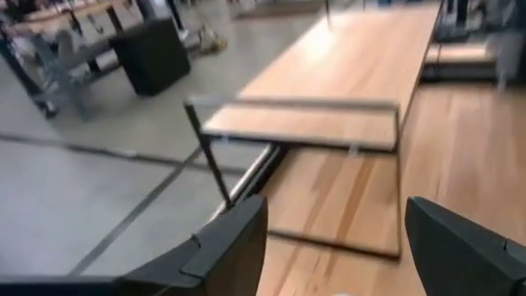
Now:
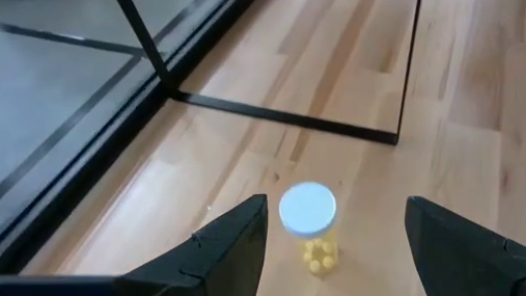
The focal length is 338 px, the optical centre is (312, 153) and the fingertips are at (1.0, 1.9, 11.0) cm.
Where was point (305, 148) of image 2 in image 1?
[334, 266]
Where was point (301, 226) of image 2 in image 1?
out of view
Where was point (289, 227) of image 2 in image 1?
out of view
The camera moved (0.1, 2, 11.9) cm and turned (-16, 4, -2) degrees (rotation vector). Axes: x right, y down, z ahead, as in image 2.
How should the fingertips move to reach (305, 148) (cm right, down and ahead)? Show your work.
Match in image 1: (334, 266)
Lens distortion: small
Without the rotation = (334, 266) rotated by (16, -4, 2) degrees = (308, 168)
Parallax in y = 168 − 148 = 20 px
Pixels from centre = 168 − 153 = 15 px
Depth = (focal length × move down − pixels from centre × move ahead) / parallax = (338 × 2 − 15 × 11.9) / 20 = (676 − 178.5) / 20 = 497.5 / 20 = 24.9 cm
Right of the camera = (x − centre x) × depth / focal length = (305 − 312) × 24.9 / 338 = -0.5 cm
Down from the camera = (y − centre y) × depth / focal length = (148 − 153) × 24.9 / 338 = -0.4 cm
Offset = (right, down, depth) − fingertips = (-0.5, -0.4, 24.9) − (1.0, 1.9, 11.0) = (-1.5, -2.3, 13.9) cm
If I closed now, would that point be between the fingertips? no
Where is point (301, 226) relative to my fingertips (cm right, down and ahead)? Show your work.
Match in image 1: out of view, so can't triangulate
Depth by eye ≈ 14.8 cm
Right of the camera = (x − centre x) × depth / focal length = (301 − 312) × 14.8 / 338 = -0.5 cm
Down from the camera = (y − centre y) × depth / focal length = (226 − 153) × 14.8 / 338 = 3.2 cm
Offset = (right, down, depth) − fingertips = (-0.5, 3.2, 14.8) − (1.0, 1.9, 11.0) = (-1.5, 1.3, 3.8) cm
If I closed now, would that point be between the fingertips? no
